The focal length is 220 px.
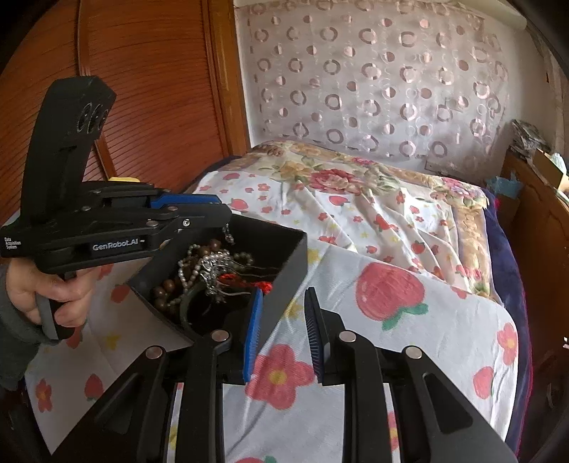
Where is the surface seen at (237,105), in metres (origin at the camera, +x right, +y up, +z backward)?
(-0.445, 1.309, -1.804)

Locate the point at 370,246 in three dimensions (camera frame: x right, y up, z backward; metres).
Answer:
(0.255, -0.018, -0.609)

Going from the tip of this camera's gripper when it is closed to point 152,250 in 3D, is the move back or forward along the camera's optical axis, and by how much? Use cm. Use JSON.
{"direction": "back", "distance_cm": 2.7}

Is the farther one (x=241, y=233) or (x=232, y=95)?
(x=232, y=95)

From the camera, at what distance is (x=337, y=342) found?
0.240 ft

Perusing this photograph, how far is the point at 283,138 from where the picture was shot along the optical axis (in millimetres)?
2008

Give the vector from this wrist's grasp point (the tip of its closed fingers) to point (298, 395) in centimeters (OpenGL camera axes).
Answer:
(1.1, -8.4, -1.0)

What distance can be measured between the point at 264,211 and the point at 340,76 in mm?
1453

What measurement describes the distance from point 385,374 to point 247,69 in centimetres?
235.3

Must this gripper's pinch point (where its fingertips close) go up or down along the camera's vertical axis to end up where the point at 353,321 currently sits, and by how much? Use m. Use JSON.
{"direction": "down", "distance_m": 0.038}

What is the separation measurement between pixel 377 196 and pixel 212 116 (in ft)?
3.146

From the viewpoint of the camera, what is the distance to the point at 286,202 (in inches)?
32.90

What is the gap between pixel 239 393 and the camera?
14.3cm

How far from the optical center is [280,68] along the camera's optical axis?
1.523 meters

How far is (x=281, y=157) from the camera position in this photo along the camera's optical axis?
110.7cm

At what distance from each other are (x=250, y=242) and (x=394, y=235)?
53.6 centimetres

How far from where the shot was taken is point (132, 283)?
0.549 feet

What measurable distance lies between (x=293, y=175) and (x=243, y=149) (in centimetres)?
134.7

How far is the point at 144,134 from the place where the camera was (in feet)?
2.385

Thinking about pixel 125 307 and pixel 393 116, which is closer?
pixel 125 307

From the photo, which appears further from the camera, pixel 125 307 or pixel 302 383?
pixel 125 307

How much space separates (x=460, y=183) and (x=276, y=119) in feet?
5.550

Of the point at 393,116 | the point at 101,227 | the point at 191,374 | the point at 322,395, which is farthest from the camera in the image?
the point at 393,116

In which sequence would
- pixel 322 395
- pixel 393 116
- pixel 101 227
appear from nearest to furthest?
pixel 101 227 < pixel 322 395 < pixel 393 116

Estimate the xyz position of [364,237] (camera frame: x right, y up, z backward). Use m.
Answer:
(0.251, 0.008, -0.644)

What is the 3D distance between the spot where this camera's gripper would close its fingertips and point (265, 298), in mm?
22

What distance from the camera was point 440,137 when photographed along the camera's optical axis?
4.207 feet
